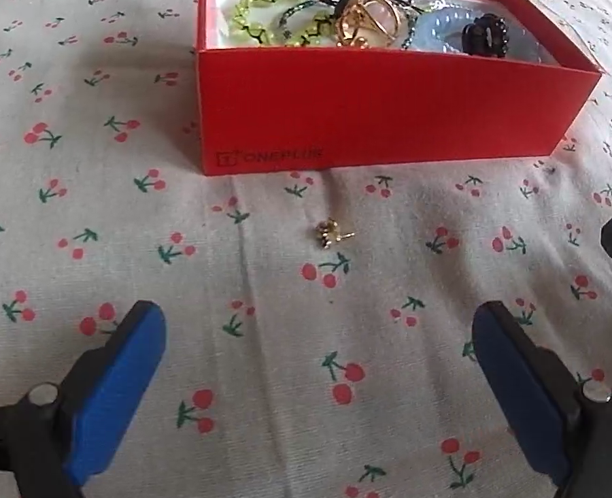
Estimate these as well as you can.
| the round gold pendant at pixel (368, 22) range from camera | 155mm |
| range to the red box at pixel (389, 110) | 145mm |
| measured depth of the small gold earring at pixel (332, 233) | 151mm |
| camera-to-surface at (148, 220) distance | 138mm |
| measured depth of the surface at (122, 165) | 145mm |
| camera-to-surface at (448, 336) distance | 135mm |
